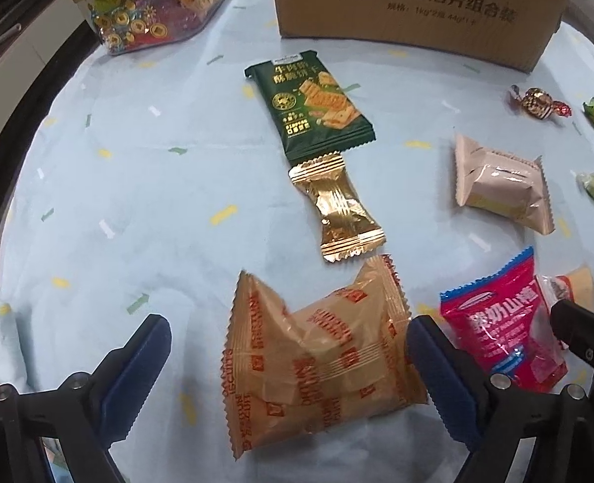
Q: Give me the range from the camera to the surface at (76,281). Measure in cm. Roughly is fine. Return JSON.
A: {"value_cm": 15}
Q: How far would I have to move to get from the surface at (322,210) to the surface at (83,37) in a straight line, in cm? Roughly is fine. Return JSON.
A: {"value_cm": 151}
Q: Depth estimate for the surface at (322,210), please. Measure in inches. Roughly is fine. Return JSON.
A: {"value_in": 6}
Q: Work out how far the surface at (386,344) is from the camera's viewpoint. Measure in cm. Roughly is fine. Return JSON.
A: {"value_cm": 10}
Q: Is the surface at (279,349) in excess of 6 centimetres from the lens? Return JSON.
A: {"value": true}
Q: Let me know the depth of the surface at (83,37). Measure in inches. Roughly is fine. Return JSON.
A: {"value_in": 35}
